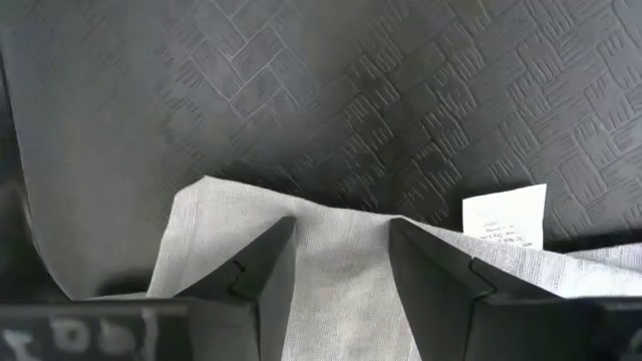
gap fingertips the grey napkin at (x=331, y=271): 14 mm
